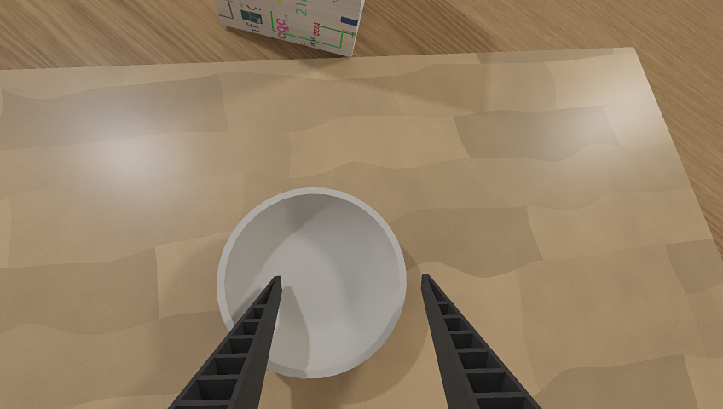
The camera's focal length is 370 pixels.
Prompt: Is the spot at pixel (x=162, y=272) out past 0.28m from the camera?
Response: no

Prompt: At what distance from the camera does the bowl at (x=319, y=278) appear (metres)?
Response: 0.173

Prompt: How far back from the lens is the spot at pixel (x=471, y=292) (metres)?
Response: 0.186

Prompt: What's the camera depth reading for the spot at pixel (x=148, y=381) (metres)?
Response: 0.155

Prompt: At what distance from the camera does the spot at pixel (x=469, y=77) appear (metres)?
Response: 0.224

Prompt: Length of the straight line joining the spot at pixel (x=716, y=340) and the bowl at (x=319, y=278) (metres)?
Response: 0.212

